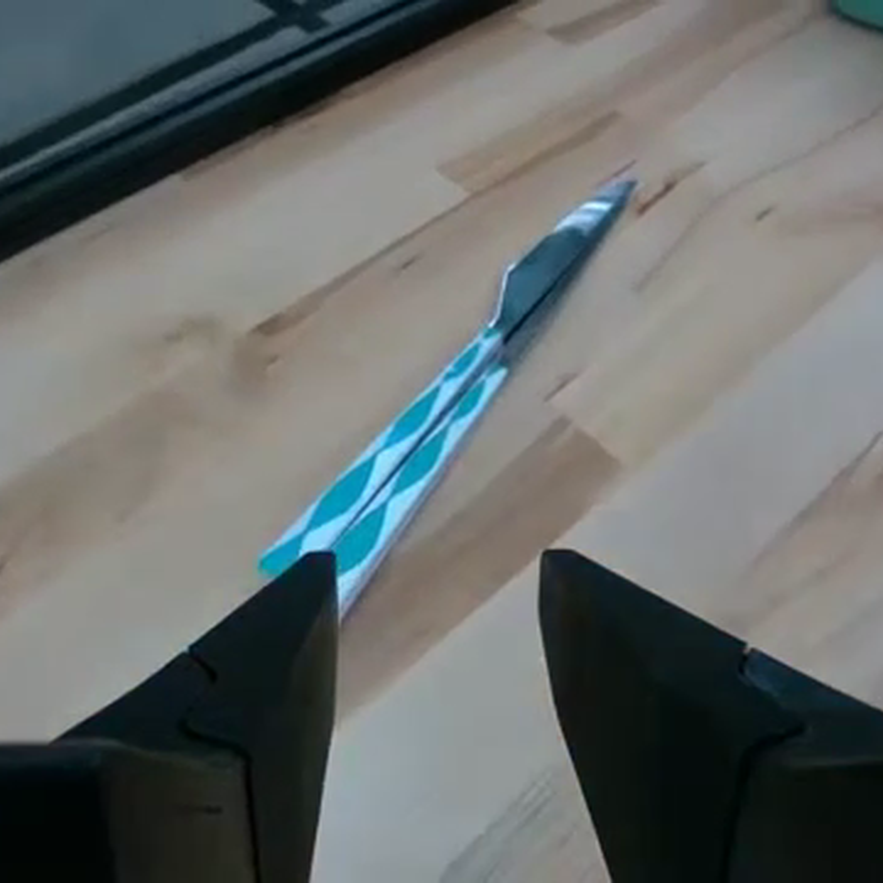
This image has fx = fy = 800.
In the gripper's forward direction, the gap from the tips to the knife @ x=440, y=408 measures six inches.
